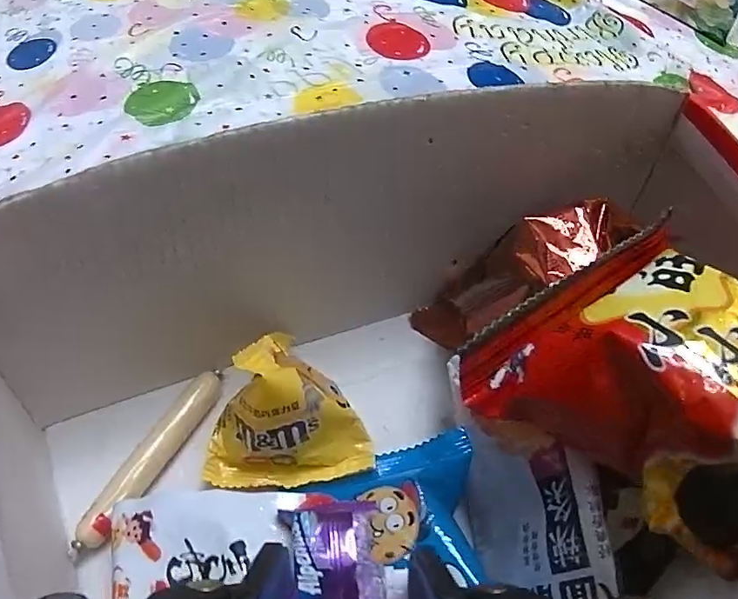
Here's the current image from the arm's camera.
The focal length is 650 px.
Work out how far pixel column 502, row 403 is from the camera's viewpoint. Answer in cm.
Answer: About 16.5 centimeters.
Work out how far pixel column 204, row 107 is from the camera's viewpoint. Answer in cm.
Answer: About 35.6 centimeters.
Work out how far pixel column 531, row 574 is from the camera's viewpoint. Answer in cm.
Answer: About 18.4 centimeters.
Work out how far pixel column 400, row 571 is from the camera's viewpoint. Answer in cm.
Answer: About 16.8 centimeters.
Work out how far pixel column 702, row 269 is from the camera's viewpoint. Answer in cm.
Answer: About 16.0 centimeters.
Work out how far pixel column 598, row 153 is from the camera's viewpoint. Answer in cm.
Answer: About 24.1 centimeters.
